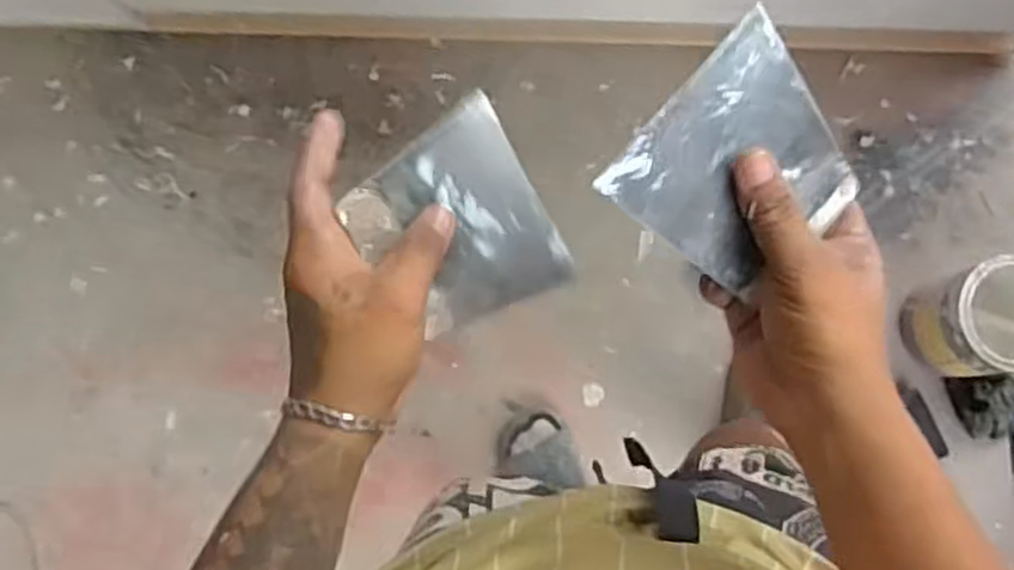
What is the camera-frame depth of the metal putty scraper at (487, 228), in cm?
46.8
